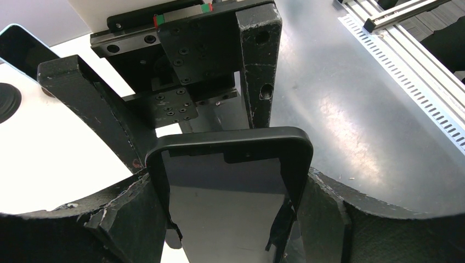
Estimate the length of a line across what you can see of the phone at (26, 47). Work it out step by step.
Actual span ≈ 7.3 cm
Endpoints: (12, 66), (35, 36)
Span in the image = √((35 − 12)² + (66 − 36)²) = 38 px
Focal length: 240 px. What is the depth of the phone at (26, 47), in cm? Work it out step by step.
Depth = focal length × actual span ÷ span in the image = 240 × 7.3 ÷ 38 = 46.1 cm
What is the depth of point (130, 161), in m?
0.15
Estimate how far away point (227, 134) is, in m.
0.10
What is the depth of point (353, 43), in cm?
59.2
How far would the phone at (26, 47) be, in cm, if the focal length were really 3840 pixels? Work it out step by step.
Depth = focal length × actual span ÷ span in the image = 3840 × 7.3 ÷ 38 = 737.7 cm
